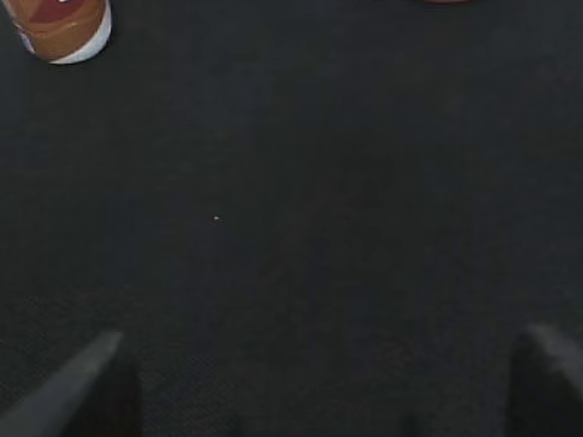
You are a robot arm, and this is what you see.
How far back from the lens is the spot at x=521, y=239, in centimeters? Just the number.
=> 28.1
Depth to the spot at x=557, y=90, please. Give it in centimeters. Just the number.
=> 32.9
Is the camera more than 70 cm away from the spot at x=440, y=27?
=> no
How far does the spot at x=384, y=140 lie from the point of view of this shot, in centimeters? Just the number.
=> 32.3
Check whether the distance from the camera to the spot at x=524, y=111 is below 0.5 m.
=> yes
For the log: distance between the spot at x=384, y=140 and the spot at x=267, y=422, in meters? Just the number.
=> 0.138
